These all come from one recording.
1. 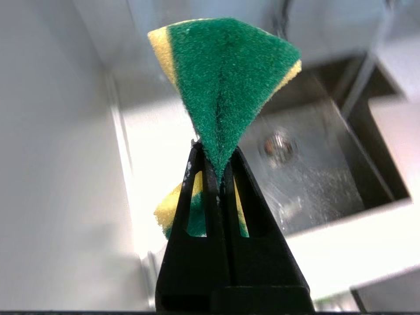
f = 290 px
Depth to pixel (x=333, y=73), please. 80.9 centimeters.
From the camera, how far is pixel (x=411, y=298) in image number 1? 89.8 centimeters.
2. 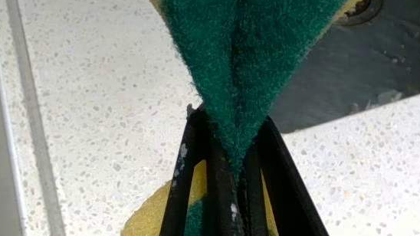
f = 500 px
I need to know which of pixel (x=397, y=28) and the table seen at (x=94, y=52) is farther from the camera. Pixel (x=397, y=28).
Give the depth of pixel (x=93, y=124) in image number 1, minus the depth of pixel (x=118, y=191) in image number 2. 12.6 centimeters.
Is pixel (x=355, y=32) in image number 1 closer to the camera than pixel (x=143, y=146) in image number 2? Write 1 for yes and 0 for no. 0
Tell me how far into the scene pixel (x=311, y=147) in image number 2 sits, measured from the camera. 36.9 centimeters.
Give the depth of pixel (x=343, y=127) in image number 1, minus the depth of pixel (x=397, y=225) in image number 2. 60.3 centimeters.
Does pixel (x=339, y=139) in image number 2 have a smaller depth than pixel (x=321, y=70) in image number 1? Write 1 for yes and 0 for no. 1
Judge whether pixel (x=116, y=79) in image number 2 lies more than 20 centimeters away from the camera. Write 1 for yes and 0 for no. 1
